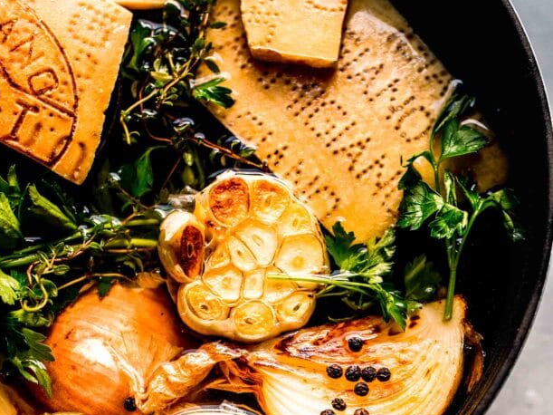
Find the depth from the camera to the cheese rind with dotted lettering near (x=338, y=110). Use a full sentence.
The distance between the lens and the cheese rind with dotted lettering near (x=338, y=110) is 17.1 inches.
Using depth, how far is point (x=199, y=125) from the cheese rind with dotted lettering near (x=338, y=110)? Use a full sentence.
The cheese rind with dotted lettering near (x=338, y=110) lies at a distance from point (x=199, y=125) of about 1.9 inches.
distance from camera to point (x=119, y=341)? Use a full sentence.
The camera is separated from point (x=119, y=341) by 16.4 inches.
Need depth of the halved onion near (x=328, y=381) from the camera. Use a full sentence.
The camera sees the halved onion near (x=328, y=381) at a depth of 16.3 inches.
